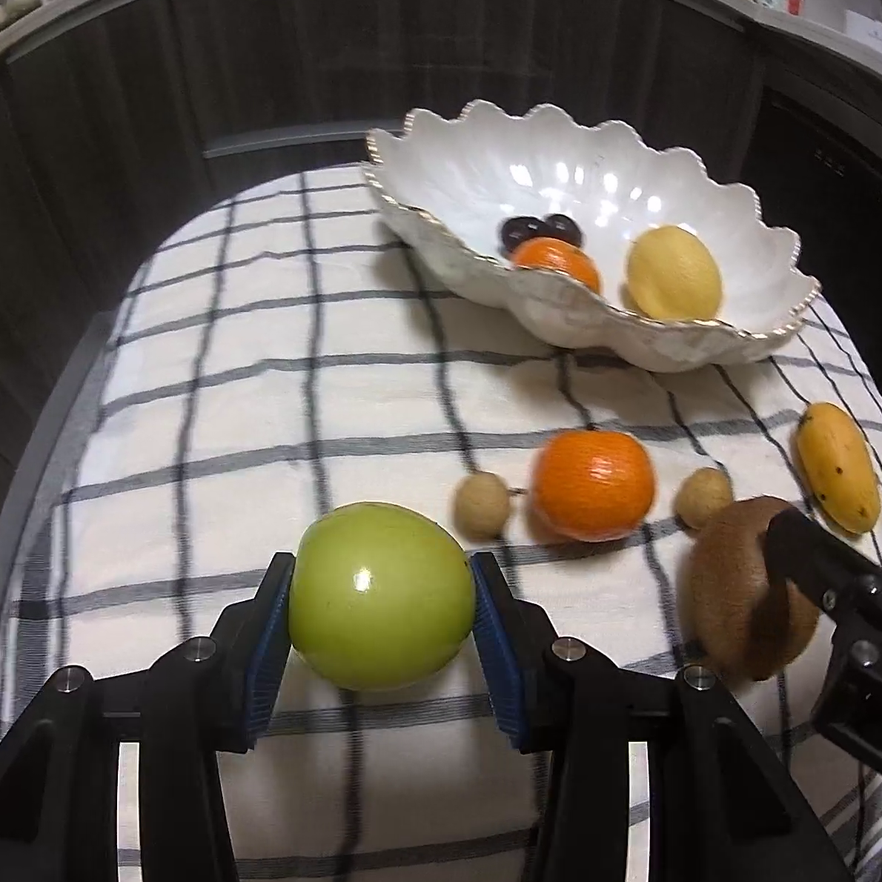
> For a 1.7 centimeters opening, is the green apple narrow enough? Yes or no?
no
